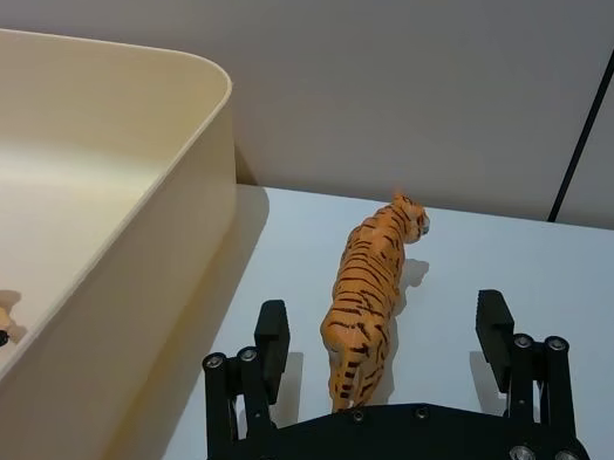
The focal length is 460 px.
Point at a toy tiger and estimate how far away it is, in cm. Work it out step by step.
Pixel: (366, 288)
Opposite edges: (331, 291), (393, 310)
Apparent size = sqrt((393 - 331)^2 + (310 - 291)^2) = 65 px
Real size ≈ 2.4 cm
Depth = focal length * real size / apparent size = 460 * 2.4 / 65 = 17.0 cm
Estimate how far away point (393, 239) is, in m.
0.191
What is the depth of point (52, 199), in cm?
26.9
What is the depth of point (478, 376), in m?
0.208
